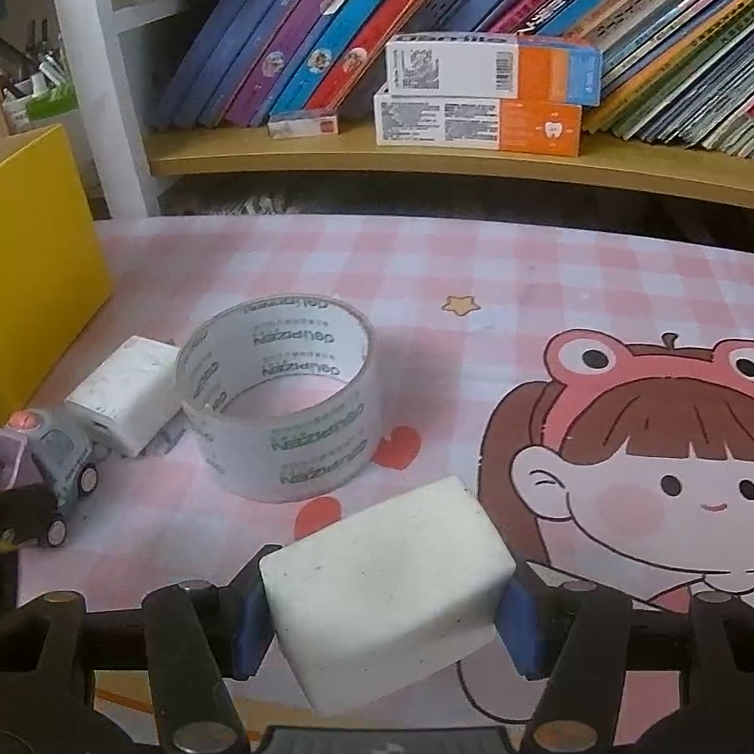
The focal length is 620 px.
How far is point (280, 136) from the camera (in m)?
0.44
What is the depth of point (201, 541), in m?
0.23
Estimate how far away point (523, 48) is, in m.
0.34
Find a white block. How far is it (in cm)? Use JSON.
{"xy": [385, 611], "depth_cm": 10.6}
